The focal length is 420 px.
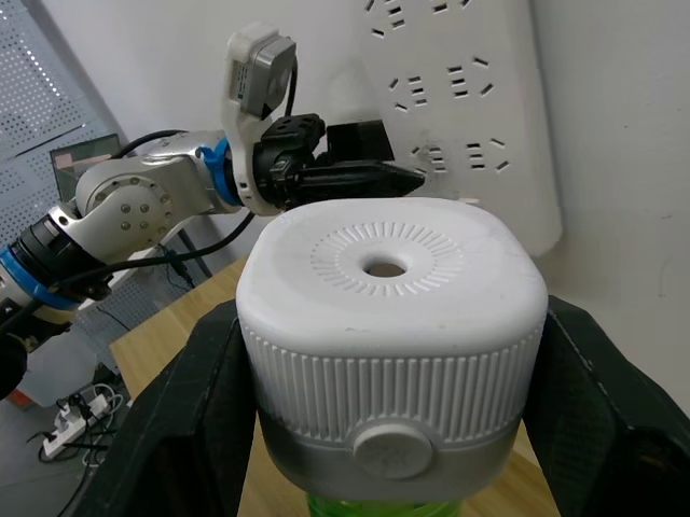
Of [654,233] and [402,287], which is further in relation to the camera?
[654,233]

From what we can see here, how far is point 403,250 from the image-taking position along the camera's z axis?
0.288 ft

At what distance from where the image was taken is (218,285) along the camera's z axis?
68.8 centimetres

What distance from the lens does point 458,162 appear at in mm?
262

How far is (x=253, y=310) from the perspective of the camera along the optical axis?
6.8 cm

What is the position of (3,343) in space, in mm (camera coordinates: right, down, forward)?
(-230, 57, 279)

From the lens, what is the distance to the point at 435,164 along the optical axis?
0.901ft

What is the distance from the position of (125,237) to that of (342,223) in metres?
0.241

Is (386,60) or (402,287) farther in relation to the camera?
(386,60)

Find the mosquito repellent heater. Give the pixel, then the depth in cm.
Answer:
(389, 322), 6.4 cm

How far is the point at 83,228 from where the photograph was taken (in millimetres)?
275

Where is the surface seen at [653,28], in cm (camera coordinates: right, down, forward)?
(13.4, -10.0, 18.0)

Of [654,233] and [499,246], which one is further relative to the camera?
[654,233]

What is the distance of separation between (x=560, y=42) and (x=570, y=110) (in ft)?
0.116

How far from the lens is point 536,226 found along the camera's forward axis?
253mm

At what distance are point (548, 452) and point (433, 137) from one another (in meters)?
0.218

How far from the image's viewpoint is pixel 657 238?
0.746 feet

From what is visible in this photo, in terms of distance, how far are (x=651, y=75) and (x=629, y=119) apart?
0.022 metres
